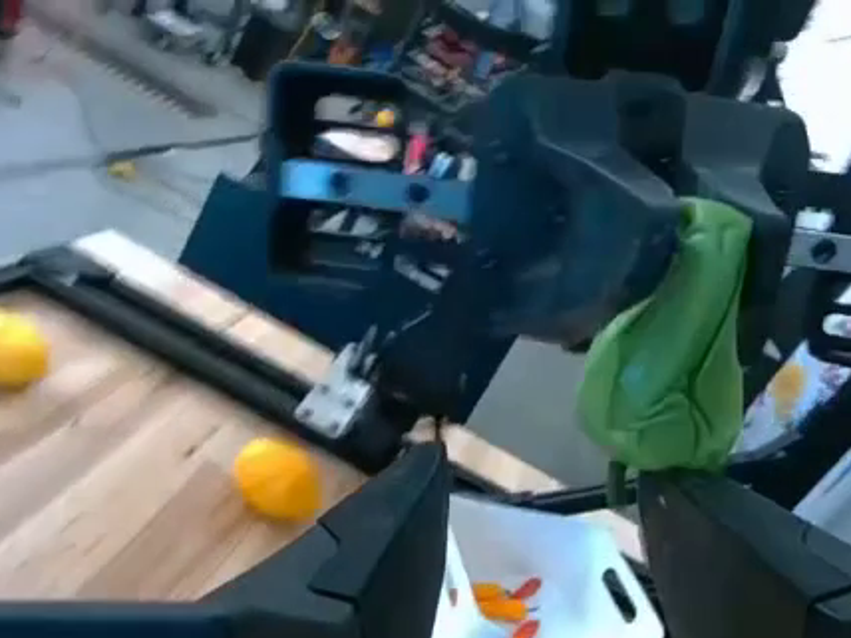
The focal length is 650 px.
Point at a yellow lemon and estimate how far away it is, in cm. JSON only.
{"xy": [275, 466], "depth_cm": 52.2}
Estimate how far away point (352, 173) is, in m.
0.159
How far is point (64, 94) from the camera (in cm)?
337.1
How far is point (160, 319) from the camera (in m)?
0.662
